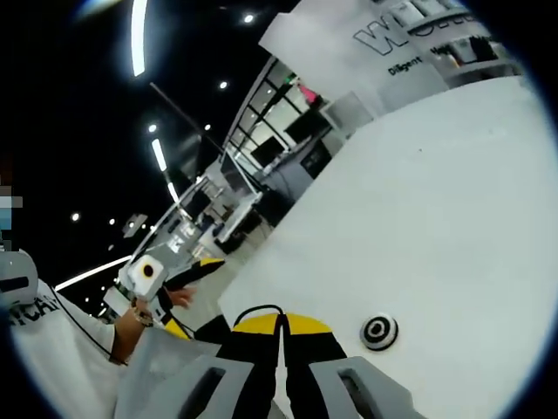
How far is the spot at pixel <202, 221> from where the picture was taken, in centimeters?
About 360.5 centimeters
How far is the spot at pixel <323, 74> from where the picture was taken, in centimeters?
About 167.9 centimeters
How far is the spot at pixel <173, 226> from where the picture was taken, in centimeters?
About 470.0 centimeters
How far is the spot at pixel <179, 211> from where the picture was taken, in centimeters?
About 477.8 centimeters
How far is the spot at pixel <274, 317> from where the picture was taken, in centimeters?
About 9.5 centimeters
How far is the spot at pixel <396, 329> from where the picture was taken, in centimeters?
About 14.4 centimeters
